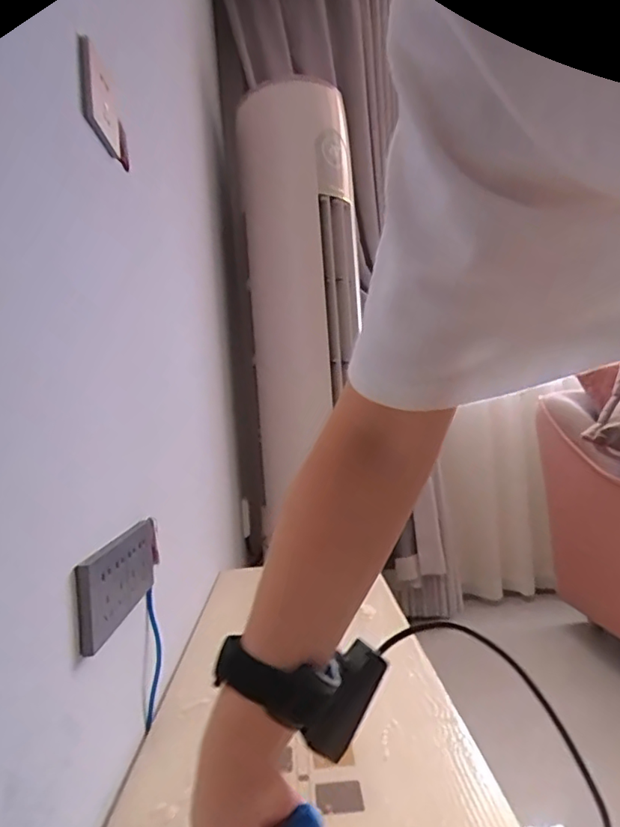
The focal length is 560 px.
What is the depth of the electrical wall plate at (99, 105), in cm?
59.6
